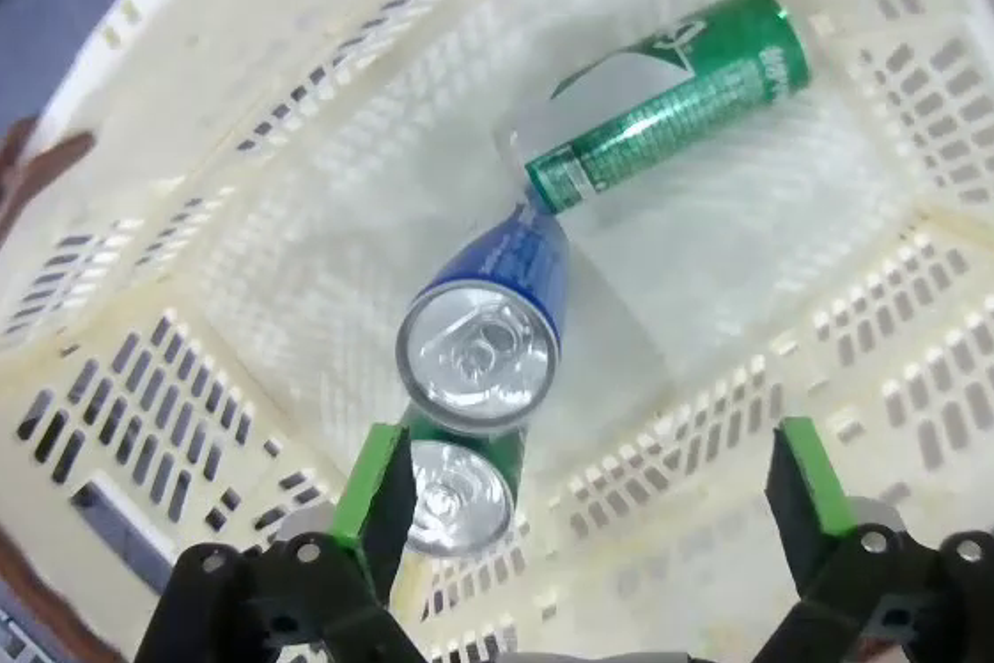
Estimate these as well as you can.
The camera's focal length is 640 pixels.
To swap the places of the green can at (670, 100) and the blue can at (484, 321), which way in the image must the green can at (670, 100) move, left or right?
left
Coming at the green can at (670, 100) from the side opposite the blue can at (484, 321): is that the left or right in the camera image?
right
